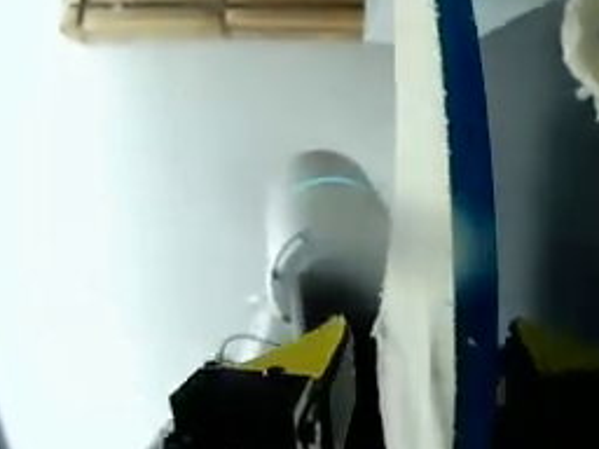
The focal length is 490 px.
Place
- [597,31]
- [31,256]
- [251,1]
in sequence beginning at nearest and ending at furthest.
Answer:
[597,31] → [251,1] → [31,256]

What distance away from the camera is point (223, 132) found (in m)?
1.560

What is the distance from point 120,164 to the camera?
5.268 feet

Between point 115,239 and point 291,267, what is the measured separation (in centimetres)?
148.0

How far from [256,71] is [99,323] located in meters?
1.046

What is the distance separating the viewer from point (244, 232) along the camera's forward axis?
1.601 metres

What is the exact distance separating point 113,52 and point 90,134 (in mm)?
285

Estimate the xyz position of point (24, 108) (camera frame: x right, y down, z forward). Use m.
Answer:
(-1.051, -0.368, 1.614)

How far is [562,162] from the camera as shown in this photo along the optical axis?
0.348 m

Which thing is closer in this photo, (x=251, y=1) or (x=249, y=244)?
(x=251, y=1)

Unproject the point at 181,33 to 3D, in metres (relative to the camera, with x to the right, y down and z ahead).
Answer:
(-0.402, -0.582, 1.481)

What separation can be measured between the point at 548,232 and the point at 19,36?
1.903 m

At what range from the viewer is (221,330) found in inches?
66.09

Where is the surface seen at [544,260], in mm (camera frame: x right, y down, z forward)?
(207, 36, 391)

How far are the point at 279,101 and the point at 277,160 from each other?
0.183 meters

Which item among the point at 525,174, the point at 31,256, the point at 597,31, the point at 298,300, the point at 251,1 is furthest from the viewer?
the point at 31,256

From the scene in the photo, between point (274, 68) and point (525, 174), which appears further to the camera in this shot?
point (274, 68)

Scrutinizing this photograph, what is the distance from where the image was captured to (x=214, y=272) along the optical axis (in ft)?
5.366

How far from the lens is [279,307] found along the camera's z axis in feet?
1.039

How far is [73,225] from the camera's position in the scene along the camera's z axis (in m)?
1.647

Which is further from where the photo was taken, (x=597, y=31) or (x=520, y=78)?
(x=520, y=78)

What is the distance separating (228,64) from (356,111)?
44.3cm

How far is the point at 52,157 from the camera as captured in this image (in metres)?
1.625
